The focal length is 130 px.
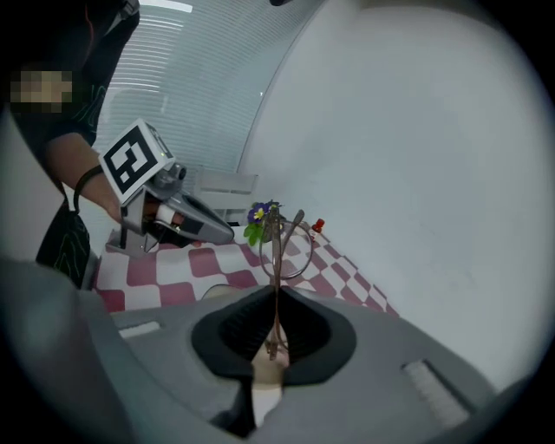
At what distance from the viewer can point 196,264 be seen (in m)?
0.26

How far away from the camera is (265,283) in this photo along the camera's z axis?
0.982ft

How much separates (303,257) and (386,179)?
459 millimetres

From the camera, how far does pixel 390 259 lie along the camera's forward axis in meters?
0.42

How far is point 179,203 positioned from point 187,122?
0.58 meters

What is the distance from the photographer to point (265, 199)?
2.990ft

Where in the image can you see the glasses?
(278, 246)

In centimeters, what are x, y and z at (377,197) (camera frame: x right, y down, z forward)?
(40.6, -10.7, 45.7)

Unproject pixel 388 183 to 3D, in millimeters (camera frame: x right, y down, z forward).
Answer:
(438, -159, 418)

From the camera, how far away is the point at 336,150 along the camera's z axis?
1.915 ft

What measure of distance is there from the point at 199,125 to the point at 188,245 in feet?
1.79

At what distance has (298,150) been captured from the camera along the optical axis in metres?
0.77

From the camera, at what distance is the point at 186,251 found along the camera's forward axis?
10.85 inches

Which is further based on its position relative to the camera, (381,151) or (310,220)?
(310,220)

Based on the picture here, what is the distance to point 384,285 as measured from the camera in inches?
16.68

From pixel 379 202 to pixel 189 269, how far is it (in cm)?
66.7

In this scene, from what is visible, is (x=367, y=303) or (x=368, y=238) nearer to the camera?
(x=367, y=303)

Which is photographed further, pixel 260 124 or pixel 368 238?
pixel 260 124
